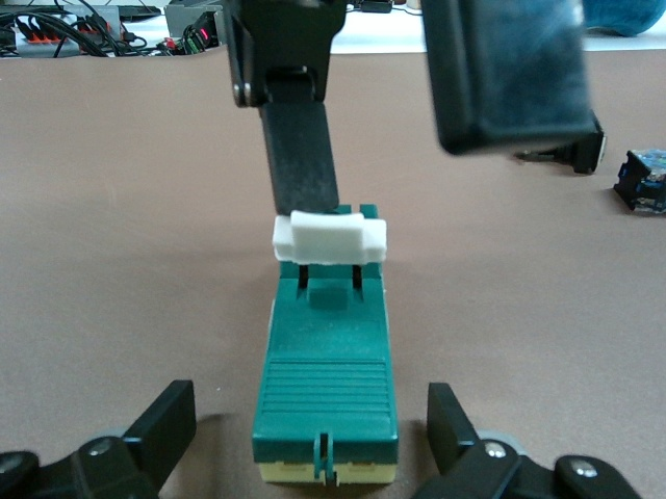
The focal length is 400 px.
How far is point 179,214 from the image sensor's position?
0.867ft

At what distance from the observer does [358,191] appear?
0.288m

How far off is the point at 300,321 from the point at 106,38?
2.383ft

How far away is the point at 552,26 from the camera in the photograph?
8.7 cm

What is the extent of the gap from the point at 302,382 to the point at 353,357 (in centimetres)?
1.9

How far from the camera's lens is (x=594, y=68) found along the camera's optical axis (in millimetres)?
566

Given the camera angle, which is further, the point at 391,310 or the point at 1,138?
the point at 1,138

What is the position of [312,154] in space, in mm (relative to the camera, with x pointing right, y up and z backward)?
(-9, 37, -151)

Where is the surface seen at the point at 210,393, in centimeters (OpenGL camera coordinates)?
(-5.0, -5.6, -16.1)

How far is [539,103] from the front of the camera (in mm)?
88

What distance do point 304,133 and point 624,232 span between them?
0.713 feet

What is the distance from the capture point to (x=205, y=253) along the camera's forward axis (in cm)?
23.2

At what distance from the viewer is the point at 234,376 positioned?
0.167 metres

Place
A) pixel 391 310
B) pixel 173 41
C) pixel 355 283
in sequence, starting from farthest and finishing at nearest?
1. pixel 173 41
2. pixel 391 310
3. pixel 355 283

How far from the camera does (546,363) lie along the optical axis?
171 mm

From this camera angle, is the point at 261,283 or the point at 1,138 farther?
the point at 1,138

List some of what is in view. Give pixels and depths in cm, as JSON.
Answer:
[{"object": "switch", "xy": [325, 400], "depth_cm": 12.5}]

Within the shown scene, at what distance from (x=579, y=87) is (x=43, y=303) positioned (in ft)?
0.782
